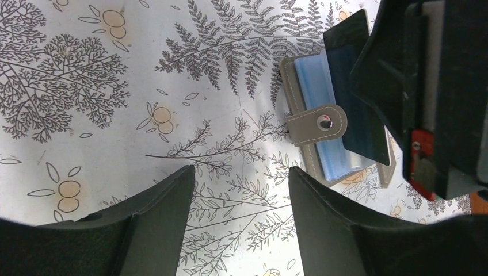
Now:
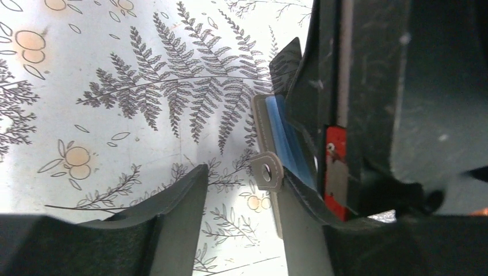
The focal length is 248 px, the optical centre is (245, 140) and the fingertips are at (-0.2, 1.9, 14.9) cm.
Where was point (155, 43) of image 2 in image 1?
[209, 10]
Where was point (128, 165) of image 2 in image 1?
[200, 120]
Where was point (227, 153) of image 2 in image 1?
[279, 106]
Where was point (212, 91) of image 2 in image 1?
[261, 50]
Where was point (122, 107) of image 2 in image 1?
[190, 71]
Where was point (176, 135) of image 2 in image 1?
[236, 93]
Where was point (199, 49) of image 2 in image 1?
[247, 11]
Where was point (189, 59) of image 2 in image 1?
[238, 22]
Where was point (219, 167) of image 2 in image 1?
[273, 119]
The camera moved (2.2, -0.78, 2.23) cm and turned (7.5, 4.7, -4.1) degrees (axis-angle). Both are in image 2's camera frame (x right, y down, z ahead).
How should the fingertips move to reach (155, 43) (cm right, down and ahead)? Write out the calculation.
In image 1: (209, 10)
Lens distortion: small
Corrected for the turn = (209, 10) rotated by (-7.5, -4.7, 4.1) degrees = (199, 45)
Parallax in x = 199 - 155 = 44 px
Pixels from centre = 199 - 245 = -46 px
Depth = (focal length * move right - pixels from centre * move ahead) / parallax = (248 * 2.2 - (-46) * 2.23) / 44 = (545.6 - (-102.58)) / 44 = 648.18 / 44 = 14.7 cm
Right of the camera = (x - centre x) * depth / focal length = (155 - 245) * 14.7 / 248 = -5.3 cm
Down from the camera = (y - centre y) * depth / focal length = (43 - 140) * 14.7 / 248 = -5.7 cm
Offset = (right, down, depth) - fingertips = (-5.3, -5.7, 14.7) - (-0.2, 1.9, 14.9) = (-5.1, -7.6, -0.2) cm
Would the fingertips close on that exact spot? no
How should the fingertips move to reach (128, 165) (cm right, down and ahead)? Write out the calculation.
In image 1: (200, 120)
Lens distortion: small
Corrected for the turn = (200, 120) rotated by (-7.5, -4.7, 4.1) degrees = (179, 148)
Parallax in x = 179 - 128 = 51 px
Pixels from centre = 179 - 245 = -66 px
Depth = (focal length * move right - pixels from centre * move ahead) / parallax = (248 * 2.2 - (-66) * 2.23) / 51 = (545.6 - (-147.18)) / 51 = 692.78 / 51 = 13.6 cm
Right of the camera = (x - centre x) * depth / focal length = (128 - 245) * 13.6 / 248 = -6.4 cm
Down from the camera = (y - centre y) * depth / focal length = (165 - 140) * 13.6 / 248 = 1.4 cm
Offset = (right, down, depth) - fingertips = (-6.4, 1.4, 13.6) - (-0.2, 1.9, 14.9) = (-6.2, -0.5, -1.3) cm
Would the fingertips close on that exact spot? no
